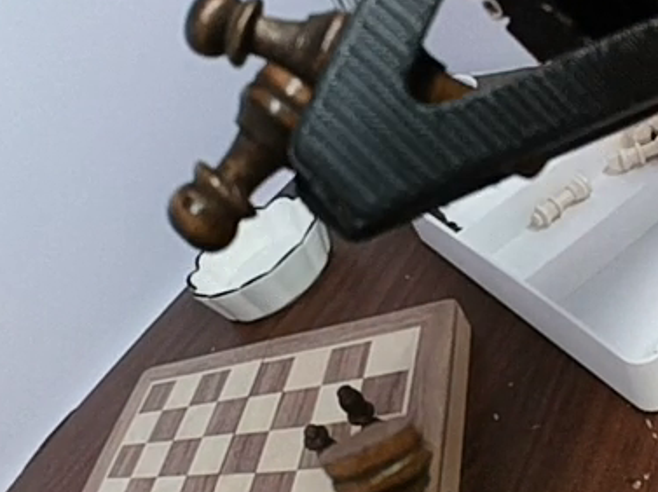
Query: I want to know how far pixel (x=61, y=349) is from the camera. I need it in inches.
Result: Close to 22.8 in.
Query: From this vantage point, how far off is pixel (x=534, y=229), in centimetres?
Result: It's roughly 39.7 cm from the lens.
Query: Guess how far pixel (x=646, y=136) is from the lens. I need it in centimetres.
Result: Looks like 38.6 cm.
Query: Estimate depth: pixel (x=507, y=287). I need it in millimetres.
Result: Pixel (x=507, y=287) sits about 332 mm away.
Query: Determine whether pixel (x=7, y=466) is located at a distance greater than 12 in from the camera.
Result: yep
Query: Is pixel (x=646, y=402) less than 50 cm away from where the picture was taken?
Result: yep
